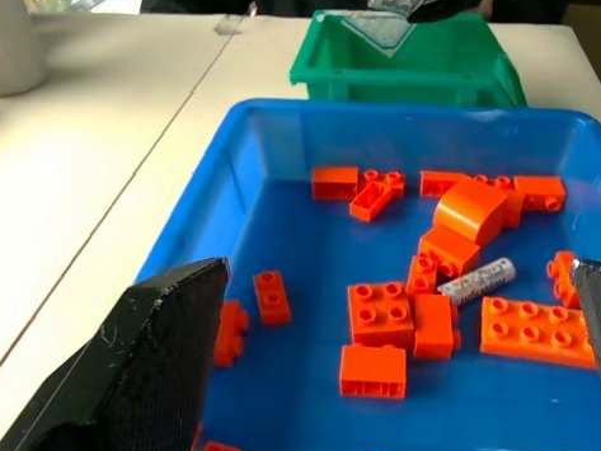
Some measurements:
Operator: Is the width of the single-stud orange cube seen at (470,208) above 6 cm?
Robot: No
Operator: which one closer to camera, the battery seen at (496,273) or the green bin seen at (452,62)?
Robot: The battery
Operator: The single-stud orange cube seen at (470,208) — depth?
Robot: 28.5 cm
